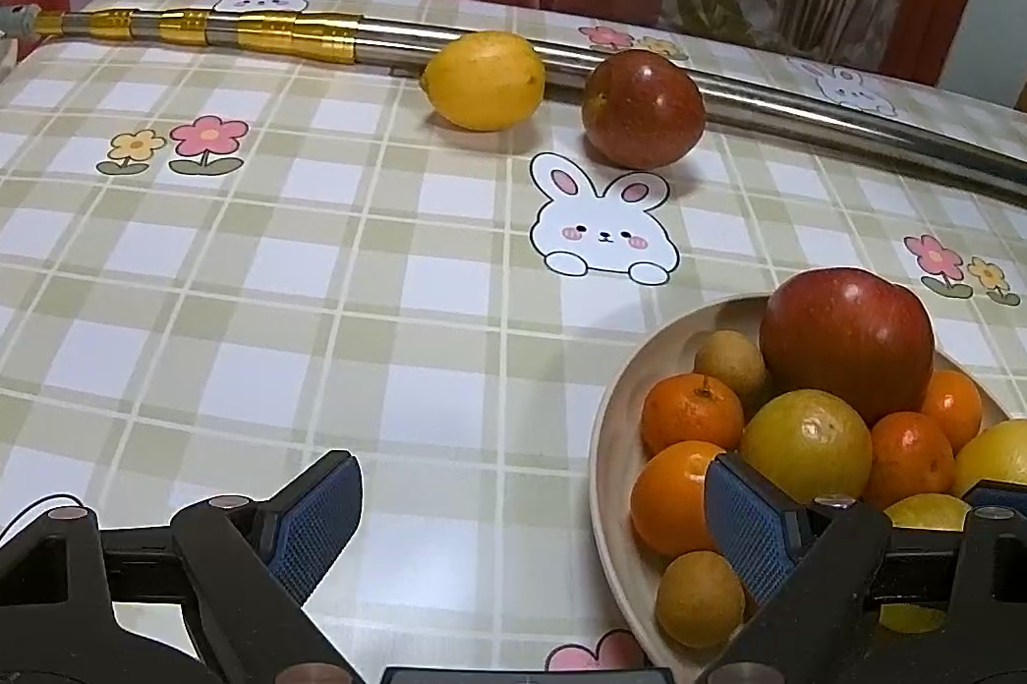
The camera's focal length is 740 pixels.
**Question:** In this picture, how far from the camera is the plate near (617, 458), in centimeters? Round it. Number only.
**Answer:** 23

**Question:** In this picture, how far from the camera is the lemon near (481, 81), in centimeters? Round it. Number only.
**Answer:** 36

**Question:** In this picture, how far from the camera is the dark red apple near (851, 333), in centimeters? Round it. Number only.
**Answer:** 24

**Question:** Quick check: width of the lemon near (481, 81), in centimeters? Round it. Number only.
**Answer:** 6

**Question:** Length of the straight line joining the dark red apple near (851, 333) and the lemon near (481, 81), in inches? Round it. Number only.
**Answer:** 9

